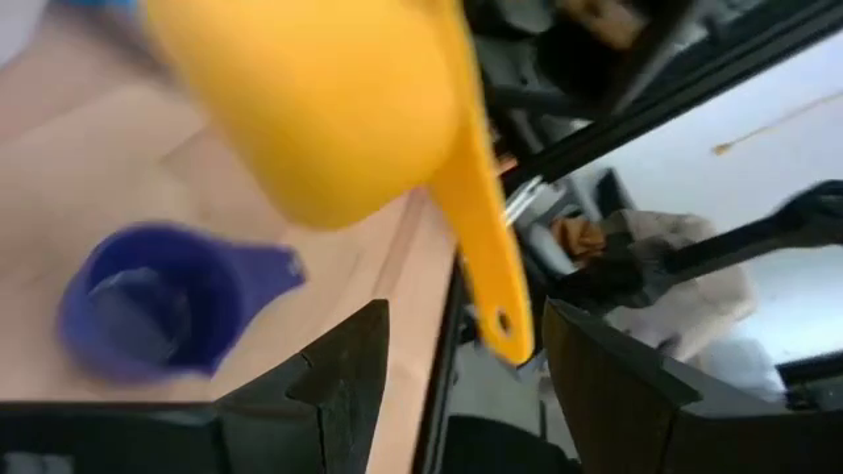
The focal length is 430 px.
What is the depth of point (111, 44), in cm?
28.8
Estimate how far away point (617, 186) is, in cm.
330.1
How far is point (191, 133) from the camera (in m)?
0.311
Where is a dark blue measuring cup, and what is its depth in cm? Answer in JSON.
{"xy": [171, 287], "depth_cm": 25.0}
